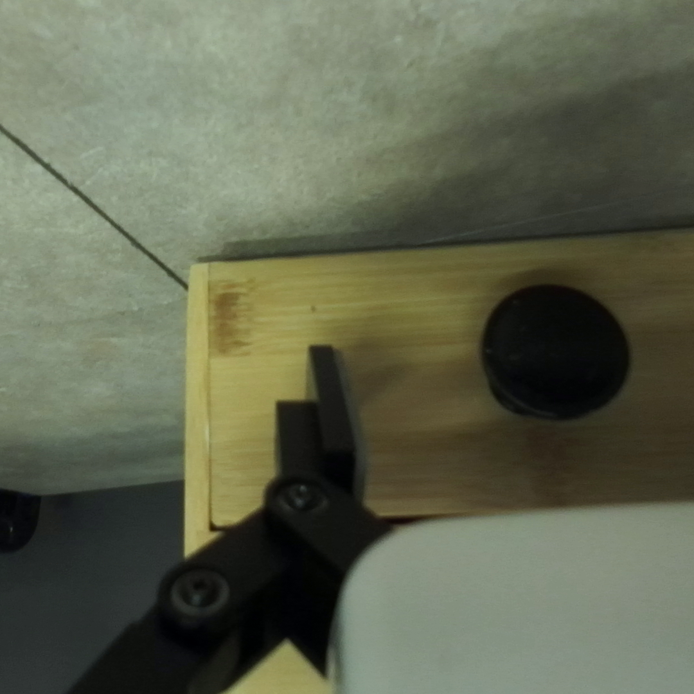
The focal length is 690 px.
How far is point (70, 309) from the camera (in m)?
0.23
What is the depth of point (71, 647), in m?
0.58
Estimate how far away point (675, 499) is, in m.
0.16
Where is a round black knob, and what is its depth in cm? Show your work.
Location: (556, 351)
Endpoints: (480, 352), (629, 352)
Apparent size = 629 - 480 = 149 px
Actual size ~ 3.3 cm
Distance from the camera = focal length * actual size / apparent size = 690 * 3.3 / 149 = 15.3 cm
